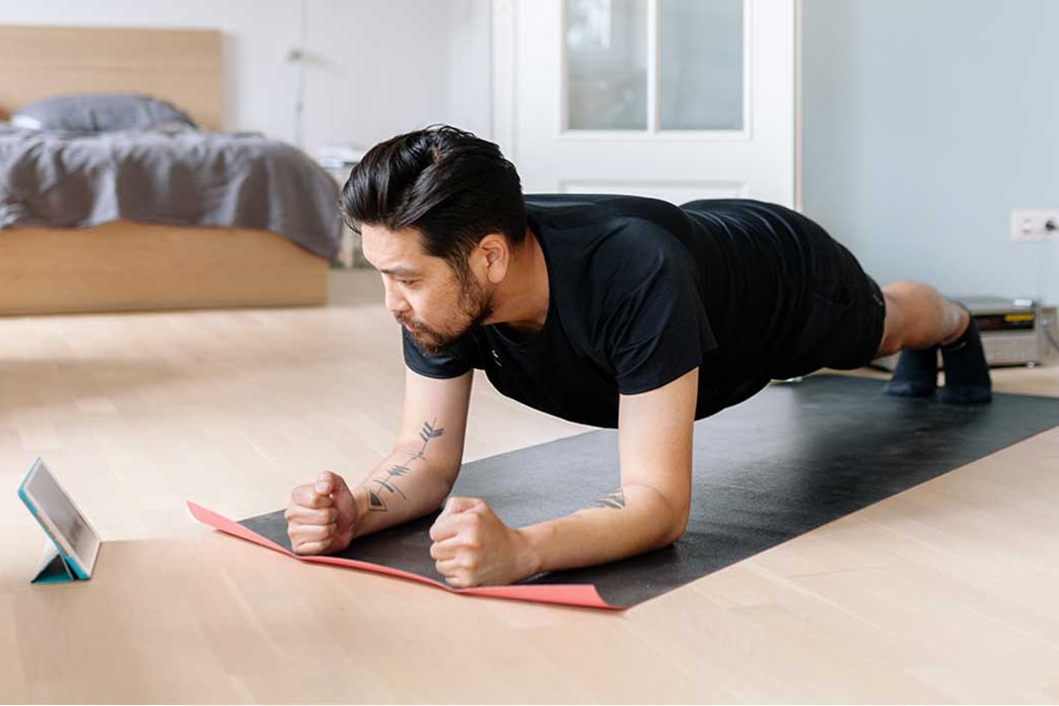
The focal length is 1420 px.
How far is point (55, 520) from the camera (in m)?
1.770
